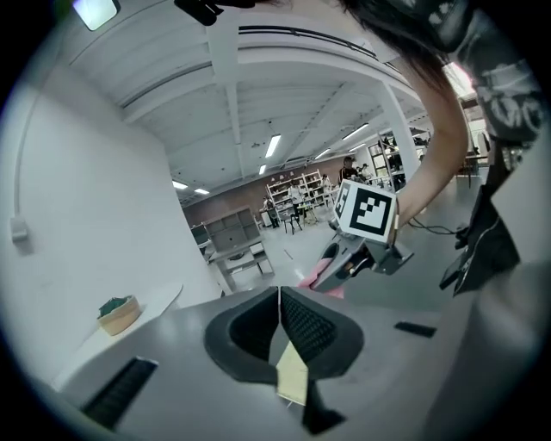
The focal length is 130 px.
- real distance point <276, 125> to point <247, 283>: 11.4 ft
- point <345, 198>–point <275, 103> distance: 8.8 ft
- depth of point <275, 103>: 6.1 ft
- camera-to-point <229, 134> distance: 7.8 ft
